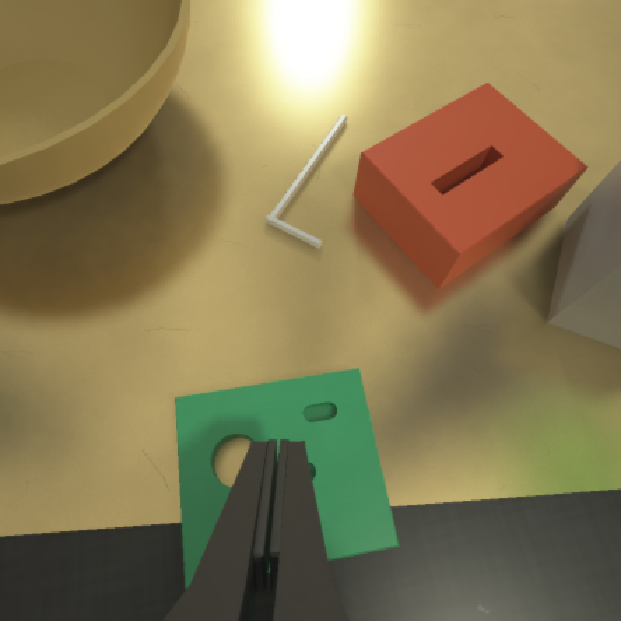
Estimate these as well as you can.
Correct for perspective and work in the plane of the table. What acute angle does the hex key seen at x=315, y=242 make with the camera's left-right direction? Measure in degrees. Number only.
61
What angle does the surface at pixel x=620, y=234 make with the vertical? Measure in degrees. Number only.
0
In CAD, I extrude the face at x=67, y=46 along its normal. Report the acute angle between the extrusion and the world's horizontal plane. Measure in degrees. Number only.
79
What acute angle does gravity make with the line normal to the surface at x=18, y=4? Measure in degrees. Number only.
45
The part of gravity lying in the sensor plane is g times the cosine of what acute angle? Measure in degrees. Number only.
67
